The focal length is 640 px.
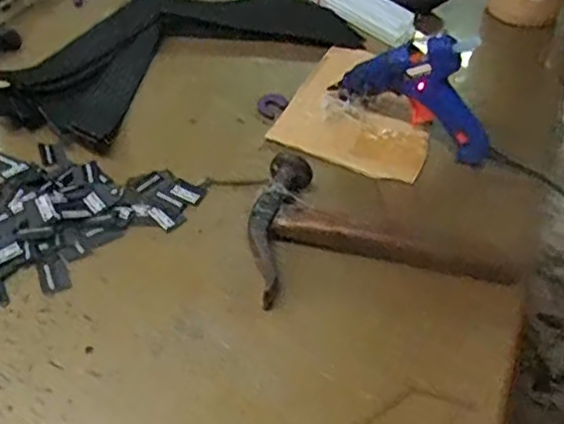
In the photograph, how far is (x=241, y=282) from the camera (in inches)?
17.09

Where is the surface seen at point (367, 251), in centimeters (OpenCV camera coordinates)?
(5.9, 2.7, 44.8)

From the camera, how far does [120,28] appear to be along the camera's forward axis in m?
0.616

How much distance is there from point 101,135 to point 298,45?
23.0cm

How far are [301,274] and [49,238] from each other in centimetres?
17.4

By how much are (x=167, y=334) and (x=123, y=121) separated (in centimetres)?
21.7

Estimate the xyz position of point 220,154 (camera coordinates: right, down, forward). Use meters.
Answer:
(-0.050, -0.047, 0.525)

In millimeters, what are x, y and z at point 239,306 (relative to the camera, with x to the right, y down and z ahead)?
(-28, 61, 423)

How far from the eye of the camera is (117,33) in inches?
24.04

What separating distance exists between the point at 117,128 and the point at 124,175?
0.056m

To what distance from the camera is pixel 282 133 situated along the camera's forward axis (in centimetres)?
54.6

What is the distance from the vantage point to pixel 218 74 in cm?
60.5

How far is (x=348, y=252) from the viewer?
1.481ft

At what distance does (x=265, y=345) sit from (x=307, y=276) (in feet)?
0.194

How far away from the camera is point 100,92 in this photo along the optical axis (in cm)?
55.6

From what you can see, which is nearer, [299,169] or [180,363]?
[180,363]

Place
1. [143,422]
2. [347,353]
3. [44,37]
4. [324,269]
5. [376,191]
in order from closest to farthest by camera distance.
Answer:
[143,422], [347,353], [324,269], [376,191], [44,37]

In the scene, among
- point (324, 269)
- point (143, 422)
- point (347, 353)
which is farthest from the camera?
point (324, 269)

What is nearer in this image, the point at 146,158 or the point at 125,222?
the point at 125,222

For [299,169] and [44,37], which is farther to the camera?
[44,37]

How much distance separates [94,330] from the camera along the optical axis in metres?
0.403

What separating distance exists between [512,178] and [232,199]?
0.226m

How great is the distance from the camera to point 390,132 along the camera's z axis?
55.7 cm
